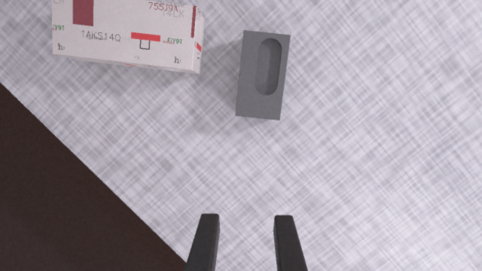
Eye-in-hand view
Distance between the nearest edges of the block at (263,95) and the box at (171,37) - 51 mm
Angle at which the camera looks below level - 81 deg
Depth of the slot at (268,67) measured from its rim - 8 mm
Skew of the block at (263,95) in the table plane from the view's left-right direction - 84 deg
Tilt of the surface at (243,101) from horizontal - 0 deg
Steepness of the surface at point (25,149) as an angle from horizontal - 90 deg
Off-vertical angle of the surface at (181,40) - 90 deg
